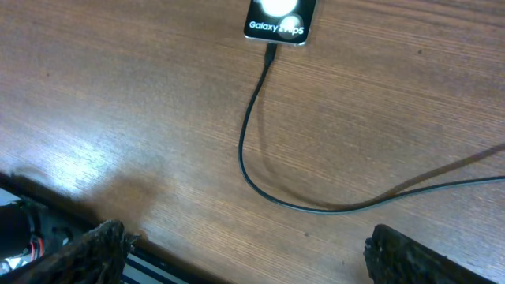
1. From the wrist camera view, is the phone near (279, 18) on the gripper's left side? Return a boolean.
false
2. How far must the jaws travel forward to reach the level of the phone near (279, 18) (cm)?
23
